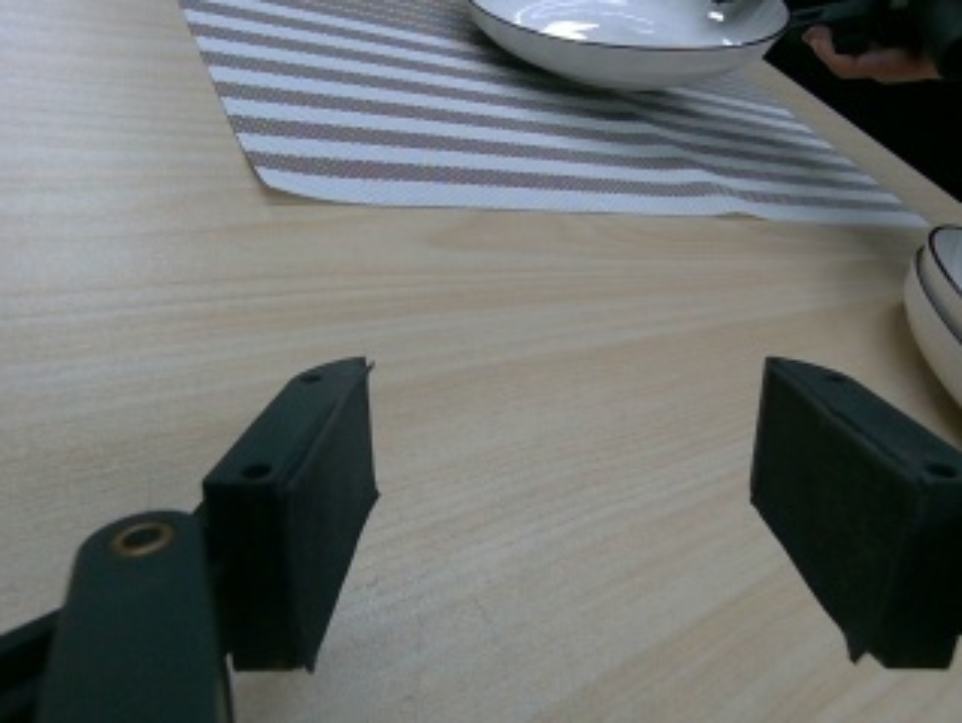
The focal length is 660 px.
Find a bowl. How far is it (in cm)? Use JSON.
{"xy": [667, 55], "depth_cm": 31.8}
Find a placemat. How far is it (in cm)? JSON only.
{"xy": [388, 110], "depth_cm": 26.1}
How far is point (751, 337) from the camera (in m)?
0.247
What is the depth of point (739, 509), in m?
0.179
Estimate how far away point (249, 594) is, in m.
0.068
